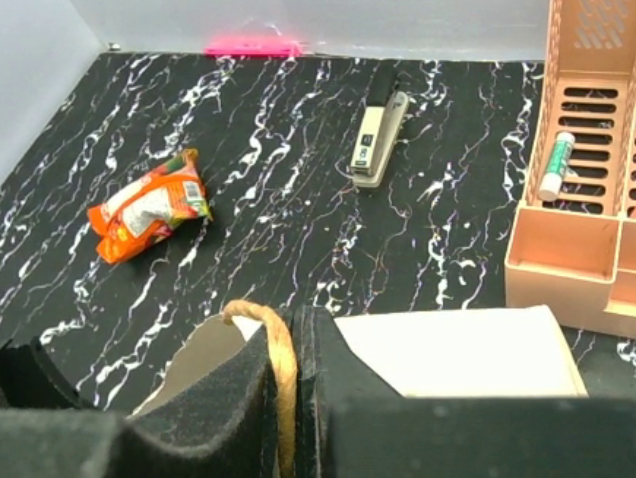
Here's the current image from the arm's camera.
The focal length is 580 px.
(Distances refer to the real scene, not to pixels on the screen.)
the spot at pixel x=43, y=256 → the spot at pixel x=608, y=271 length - 66 cm
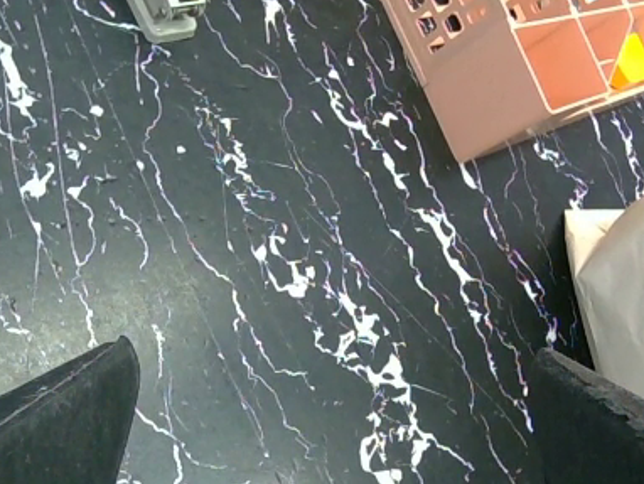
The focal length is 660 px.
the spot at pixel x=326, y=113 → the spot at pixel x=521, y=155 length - 19 cm
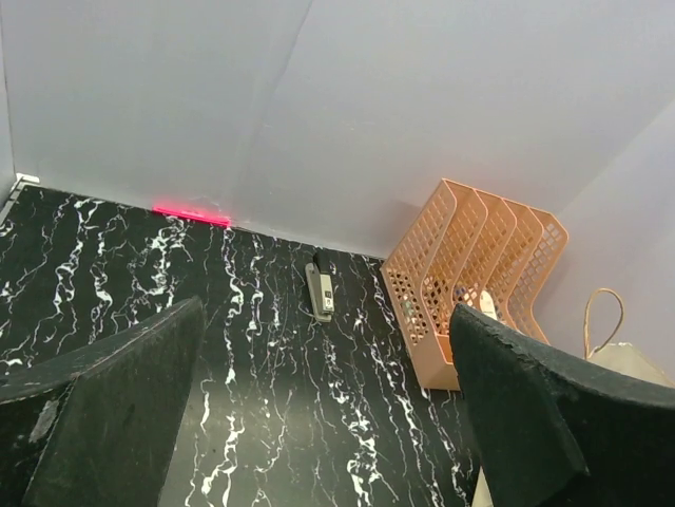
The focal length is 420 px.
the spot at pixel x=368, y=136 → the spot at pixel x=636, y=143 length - 62 cm
